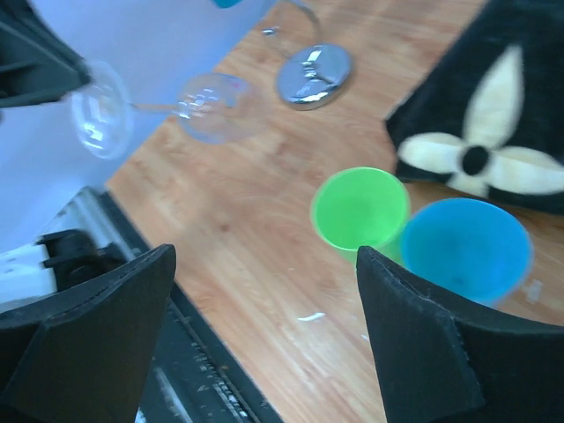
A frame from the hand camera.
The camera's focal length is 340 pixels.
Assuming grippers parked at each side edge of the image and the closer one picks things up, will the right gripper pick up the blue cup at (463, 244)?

Yes

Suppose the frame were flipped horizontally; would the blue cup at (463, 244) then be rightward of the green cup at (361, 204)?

No

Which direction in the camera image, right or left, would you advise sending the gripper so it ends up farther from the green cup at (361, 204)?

Left

